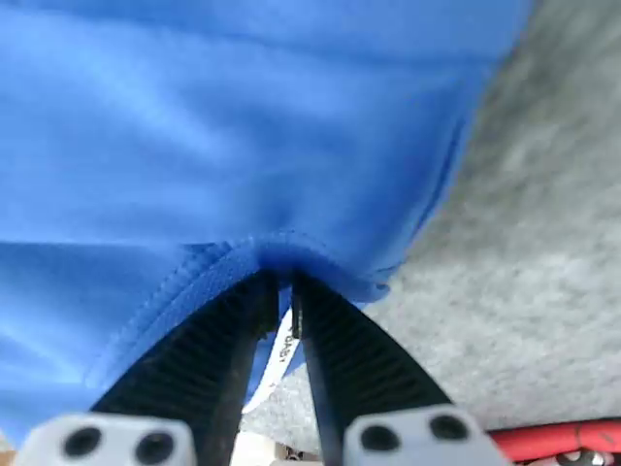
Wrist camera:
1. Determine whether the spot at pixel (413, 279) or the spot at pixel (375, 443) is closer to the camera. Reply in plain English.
Comparing how far the spot at pixel (413, 279) and the spot at pixel (375, 443) are from the camera, the nearer is the spot at pixel (375, 443).
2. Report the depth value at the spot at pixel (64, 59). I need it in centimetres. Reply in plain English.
By my estimate, the spot at pixel (64, 59) is 7.5 centimetres from the camera.
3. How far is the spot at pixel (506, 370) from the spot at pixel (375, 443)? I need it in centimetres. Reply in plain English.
Going straight from the spot at pixel (506, 370) to the spot at pixel (375, 443) covers 11.5 centimetres.
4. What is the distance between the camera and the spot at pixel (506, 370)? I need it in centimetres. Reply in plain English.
From the lens, the spot at pixel (506, 370) is about 17.0 centimetres away.
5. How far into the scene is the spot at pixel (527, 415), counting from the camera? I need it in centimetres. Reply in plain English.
The camera depth at the spot at pixel (527, 415) is 21.2 centimetres.
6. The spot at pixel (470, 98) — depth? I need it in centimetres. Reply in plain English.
The camera sees the spot at pixel (470, 98) at a depth of 7.7 centimetres.
